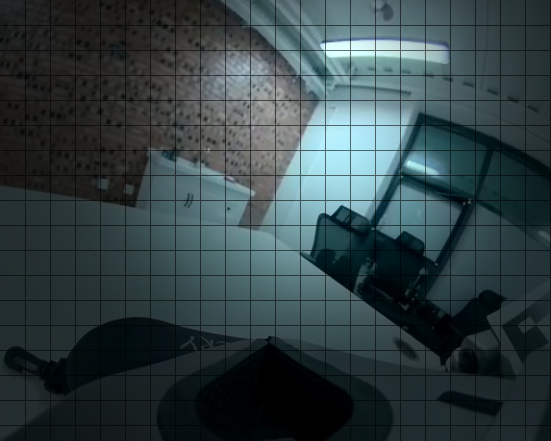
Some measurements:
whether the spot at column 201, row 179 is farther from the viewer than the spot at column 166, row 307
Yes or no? Yes.
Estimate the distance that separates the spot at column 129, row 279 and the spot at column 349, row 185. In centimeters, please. ~234 cm.
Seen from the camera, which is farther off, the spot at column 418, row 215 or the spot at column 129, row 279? The spot at column 418, row 215.
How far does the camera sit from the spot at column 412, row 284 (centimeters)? ~177 cm.
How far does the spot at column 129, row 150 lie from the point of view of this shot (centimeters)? ~145 cm.
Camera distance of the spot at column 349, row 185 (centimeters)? ~222 cm.
